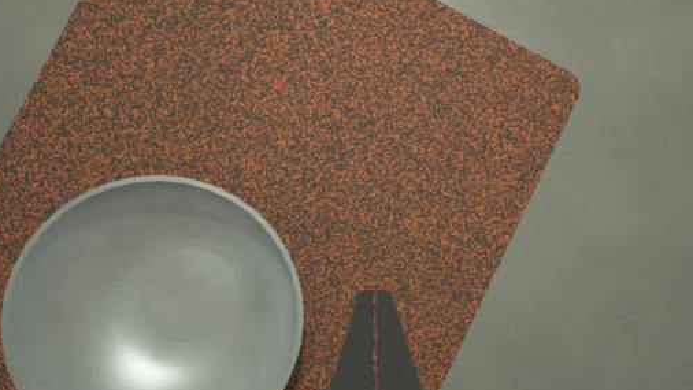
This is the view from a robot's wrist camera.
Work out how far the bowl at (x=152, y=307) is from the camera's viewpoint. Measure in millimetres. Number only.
270
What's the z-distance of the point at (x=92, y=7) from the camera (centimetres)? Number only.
26.6
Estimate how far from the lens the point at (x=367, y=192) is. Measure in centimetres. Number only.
27.3
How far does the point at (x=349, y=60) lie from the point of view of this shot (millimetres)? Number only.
269
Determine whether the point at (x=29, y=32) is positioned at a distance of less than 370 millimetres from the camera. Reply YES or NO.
YES.
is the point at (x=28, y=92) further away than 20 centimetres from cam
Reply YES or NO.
YES.
